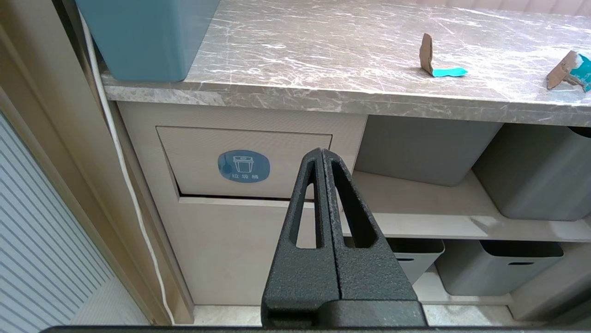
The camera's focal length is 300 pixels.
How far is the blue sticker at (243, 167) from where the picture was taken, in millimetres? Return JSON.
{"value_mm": 598}
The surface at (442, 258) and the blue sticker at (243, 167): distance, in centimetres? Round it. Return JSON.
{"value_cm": 89}
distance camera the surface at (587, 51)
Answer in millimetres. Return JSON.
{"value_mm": 633}
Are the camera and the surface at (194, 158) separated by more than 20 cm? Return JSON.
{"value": true}
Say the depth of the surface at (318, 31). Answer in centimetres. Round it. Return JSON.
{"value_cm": 59}
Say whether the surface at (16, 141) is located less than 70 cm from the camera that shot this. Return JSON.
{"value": true}
